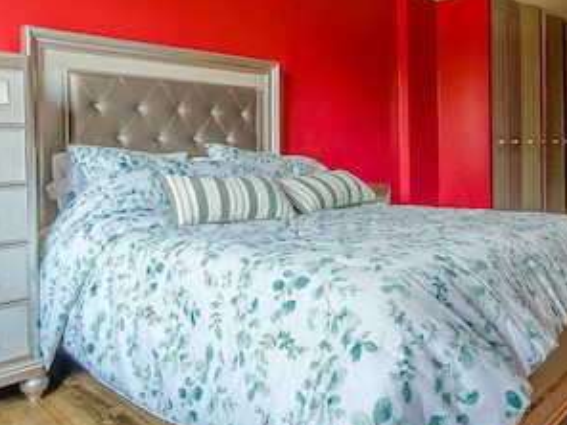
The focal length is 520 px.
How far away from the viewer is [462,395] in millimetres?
1118

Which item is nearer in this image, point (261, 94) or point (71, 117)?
point (71, 117)

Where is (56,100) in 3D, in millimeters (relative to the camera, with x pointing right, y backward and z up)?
(-1090, -2500, 550)

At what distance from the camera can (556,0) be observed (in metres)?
4.70

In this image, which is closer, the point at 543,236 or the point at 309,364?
the point at 309,364

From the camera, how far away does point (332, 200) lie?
2.58 m

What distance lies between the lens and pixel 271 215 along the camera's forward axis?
7.46ft

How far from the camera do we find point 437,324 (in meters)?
1.15

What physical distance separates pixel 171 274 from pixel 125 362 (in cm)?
39

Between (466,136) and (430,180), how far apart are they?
0.52m

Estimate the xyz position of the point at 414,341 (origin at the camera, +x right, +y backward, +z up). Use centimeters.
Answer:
(28, -109, -27)

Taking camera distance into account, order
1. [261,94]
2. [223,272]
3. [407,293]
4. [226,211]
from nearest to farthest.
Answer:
[407,293] → [223,272] → [226,211] → [261,94]

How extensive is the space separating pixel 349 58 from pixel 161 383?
122 inches

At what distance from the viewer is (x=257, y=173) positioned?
8.68 ft

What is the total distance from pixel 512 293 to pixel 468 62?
3704 mm

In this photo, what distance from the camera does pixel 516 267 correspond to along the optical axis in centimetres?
150

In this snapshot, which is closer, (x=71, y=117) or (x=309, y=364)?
(x=309, y=364)

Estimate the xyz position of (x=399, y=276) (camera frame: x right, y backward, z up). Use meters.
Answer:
(0.27, -1.21, -0.15)

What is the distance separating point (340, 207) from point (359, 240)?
95 cm

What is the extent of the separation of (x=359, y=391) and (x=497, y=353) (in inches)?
15.3

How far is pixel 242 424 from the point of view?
1389 millimetres

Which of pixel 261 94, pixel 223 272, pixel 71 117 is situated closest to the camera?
pixel 223 272

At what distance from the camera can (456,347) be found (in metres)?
1.14
